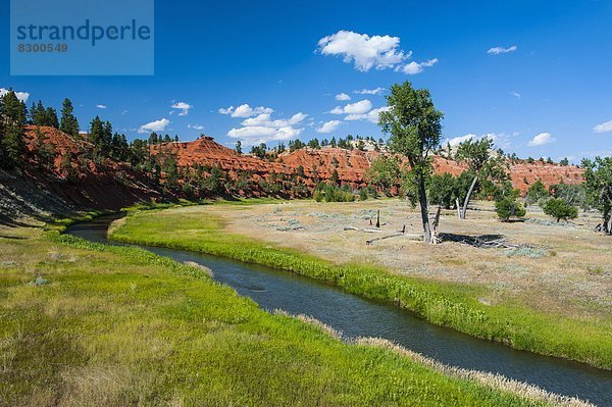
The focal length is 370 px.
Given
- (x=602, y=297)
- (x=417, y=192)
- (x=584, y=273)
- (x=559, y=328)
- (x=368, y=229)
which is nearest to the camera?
(x=559, y=328)

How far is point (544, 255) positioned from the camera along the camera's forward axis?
42.5m

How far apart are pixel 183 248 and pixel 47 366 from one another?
4164cm

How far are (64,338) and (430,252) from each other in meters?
37.7

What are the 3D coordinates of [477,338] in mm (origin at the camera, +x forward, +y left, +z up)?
(24078, -11138, -8725)

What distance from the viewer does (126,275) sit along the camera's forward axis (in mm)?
29906

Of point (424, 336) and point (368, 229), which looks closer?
point (424, 336)

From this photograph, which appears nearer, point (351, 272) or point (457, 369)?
point (457, 369)

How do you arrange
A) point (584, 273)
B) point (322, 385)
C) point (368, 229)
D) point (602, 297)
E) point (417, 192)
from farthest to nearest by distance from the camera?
point (368, 229) → point (417, 192) → point (584, 273) → point (602, 297) → point (322, 385)

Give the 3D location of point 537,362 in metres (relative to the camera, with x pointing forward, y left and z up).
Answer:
(20.73, -12.89, -8.88)

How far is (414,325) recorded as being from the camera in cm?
2569

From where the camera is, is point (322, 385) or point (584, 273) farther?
point (584, 273)

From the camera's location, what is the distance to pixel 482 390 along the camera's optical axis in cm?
1527

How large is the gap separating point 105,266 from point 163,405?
25002 mm

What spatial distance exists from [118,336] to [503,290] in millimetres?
27853

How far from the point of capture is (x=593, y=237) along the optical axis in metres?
58.6

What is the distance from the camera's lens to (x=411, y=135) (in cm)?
4491

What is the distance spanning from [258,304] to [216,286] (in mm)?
4092

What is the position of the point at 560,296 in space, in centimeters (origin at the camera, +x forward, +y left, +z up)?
(2858, -1957, -714)

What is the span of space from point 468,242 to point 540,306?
25.3 meters

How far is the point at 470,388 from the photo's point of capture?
1527 centimetres

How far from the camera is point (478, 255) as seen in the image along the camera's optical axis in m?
42.6

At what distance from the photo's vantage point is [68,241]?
160 ft
